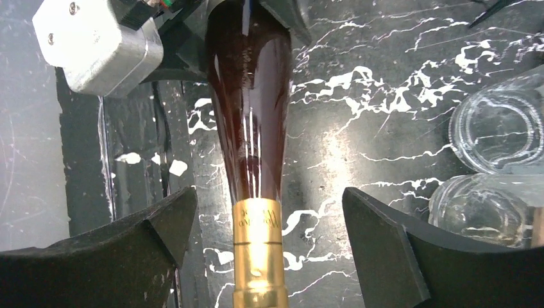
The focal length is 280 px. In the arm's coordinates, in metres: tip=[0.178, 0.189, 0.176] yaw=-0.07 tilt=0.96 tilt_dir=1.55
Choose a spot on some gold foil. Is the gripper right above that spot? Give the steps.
Gold foil: pixel (259, 278)
Where the gripper would land: (270, 191)
Offset right in the picture ≈ -0.004 m
Offset up in the picture ≈ -0.042 m
Picture right, in the arm's axes = (cos(yaw), sin(yaw)) = (cos(-0.07), sin(-0.07)) = (0.998, -0.070)
Picture up, in the arm's axes = (-sin(yaw), cos(yaw)) = (0.070, 0.998)
Move = offset right * picture right + offset up * picture up = -0.004 * (0.998, -0.070) + (-0.042) * (0.070, 0.998) = (-0.007, -0.042) m
Target = tip + move = (0.178, 0.189) + (-0.007, -0.042) = (0.171, 0.147) m
Distance to move = sqrt((-0.007)^2 + (-0.042)^2) = 0.043 m
Lined up (within 0.02 m)? 0.043 >= 0.02, so no
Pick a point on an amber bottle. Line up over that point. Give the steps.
Amber bottle: pixel (248, 40)
Where the gripper would land: (270, 191)
Offset right in the picture ≈ -0.015 m
Offset up in the picture ≈ 0.104 m
Picture right, in the arm's axes = (cos(yaw), sin(yaw)) = (cos(-0.07), sin(-0.07)) = (0.998, -0.070)
Picture up, in the arm's axes = (-sin(yaw), cos(yaw)) = (0.070, 0.998)
Move = offset right * picture right + offset up * picture up = -0.015 * (0.998, -0.070) + 0.104 * (0.070, 0.998) = (-0.008, 0.105) m
Target = tip + move = (0.178, 0.189) + (-0.008, 0.105) = (0.170, 0.294) m
Distance to move = sqrt((-0.008)^2 + 0.105^2) = 0.105 m
Lined up to begin with (within 0.02 m)? 0.105 >= 0.02, so no
